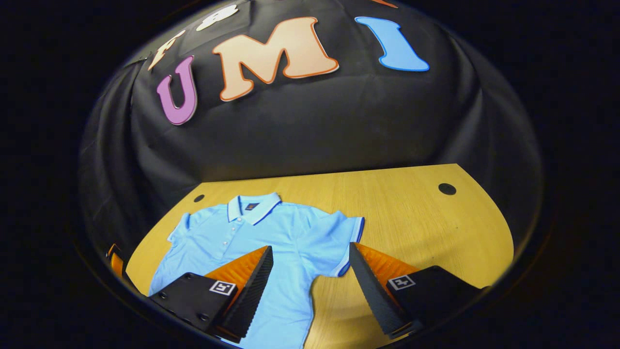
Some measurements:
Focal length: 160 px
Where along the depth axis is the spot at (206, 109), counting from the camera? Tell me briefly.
15.7 inches from the camera.

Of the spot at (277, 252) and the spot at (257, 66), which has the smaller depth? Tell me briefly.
It looks like the spot at (277, 252) is nearer.

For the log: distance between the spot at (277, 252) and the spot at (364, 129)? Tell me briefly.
The distance is about 16.7 inches.

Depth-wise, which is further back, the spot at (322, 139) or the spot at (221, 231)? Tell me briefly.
The spot at (322, 139) is more distant.

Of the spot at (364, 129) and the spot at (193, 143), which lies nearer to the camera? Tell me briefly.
The spot at (364, 129) is in front.

